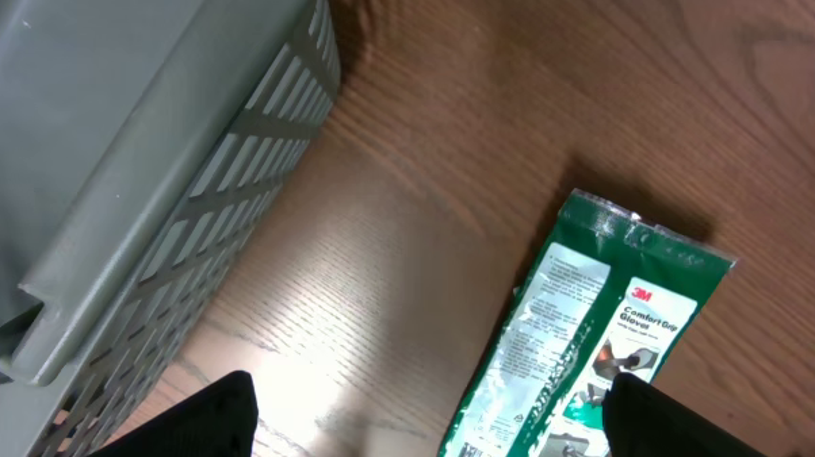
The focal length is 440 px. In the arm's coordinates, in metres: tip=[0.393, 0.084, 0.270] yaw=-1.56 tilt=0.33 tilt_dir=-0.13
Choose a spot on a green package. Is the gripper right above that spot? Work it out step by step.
Green package: pixel (623, 279)
Spot straight below the gripper: (410, 237)
Gap right in the picture ≈ 0.166 m
Gap up in the picture ≈ -0.028 m
Picture right, in the arm's axes = (cos(yaw), sin(yaw)) = (cos(-1.56), sin(-1.56)) = (0.011, -1.000)
Picture up, in the arm's axes = (-sin(yaw), cos(yaw)) = (1.000, 0.011)
Move = gap right × picture right + gap up × picture up = 0.166 × (0.011, -1.000) + (-0.028) × (1.000, 0.011) = (-0.026, -0.166) m
Goal = tip + move = (0.393, 0.084) + (-0.026, -0.166) = (0.367, -0.082) m
Distance to move = √((-0.026)² + (-0.166)²) = 0.168 m
Lined up (within 0.02 m)? 0.168 ≥ 0.02, so no
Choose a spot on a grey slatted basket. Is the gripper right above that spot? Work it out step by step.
Grey slatted basket: pixel (127, 334)
Spot straight below the gripper: (410, 237)
Gap right in the picture ≈ -0.128 m
Gap up in the picture ≈ -0.023 m
Picture right, in the arm's axes = (cos(yaw), sin(yaw)) = (cos(-1.56), sin(-1.56)) = (0.011, -1.000)
Picture up, in the arm's axes = (-sin(yaw), cos(yaw)) = (1.000, 0.011)
Move = gap right × picture right + gap up × picture up = -0.128 × (0.011, -1.000) + (-0.023) × (1.000, 0.011) = (-0.024, 0.128) m
Goal = tip + move = (0.393, 0.084) + (-0.024, 0.128) = (0.369, 0.212) m
Distance to move = √((-0.024)² + 0.128²) = 0.130 m
Lined up (within 0.02 m)? 0.130 ≥ 0.02, so no
